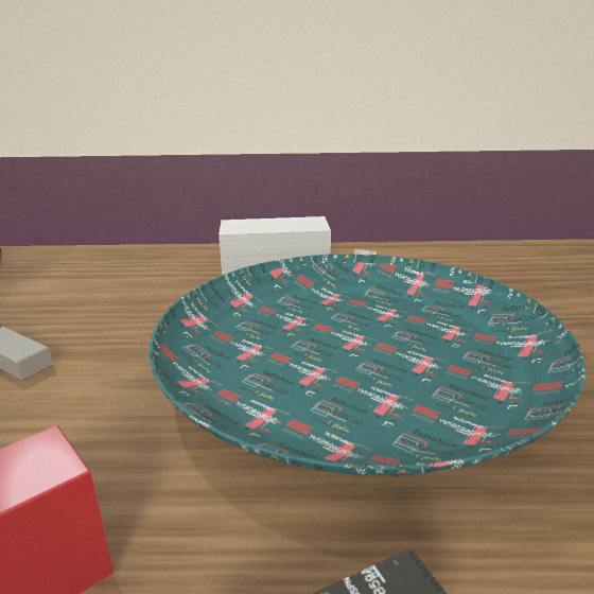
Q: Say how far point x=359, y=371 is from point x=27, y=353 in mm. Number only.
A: 223
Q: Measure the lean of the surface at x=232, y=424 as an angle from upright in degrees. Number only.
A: 67
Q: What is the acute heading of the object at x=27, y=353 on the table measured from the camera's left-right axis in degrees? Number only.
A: 34
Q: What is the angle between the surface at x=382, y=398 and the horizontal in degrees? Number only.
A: 0
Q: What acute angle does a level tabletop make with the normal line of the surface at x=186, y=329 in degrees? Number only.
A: 59
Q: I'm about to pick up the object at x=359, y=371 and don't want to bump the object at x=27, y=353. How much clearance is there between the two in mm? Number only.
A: 78
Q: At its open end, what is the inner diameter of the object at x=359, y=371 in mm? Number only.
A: 270
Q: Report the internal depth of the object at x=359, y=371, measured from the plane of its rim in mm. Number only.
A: 23
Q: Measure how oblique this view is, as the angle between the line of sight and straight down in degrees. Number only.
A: 65
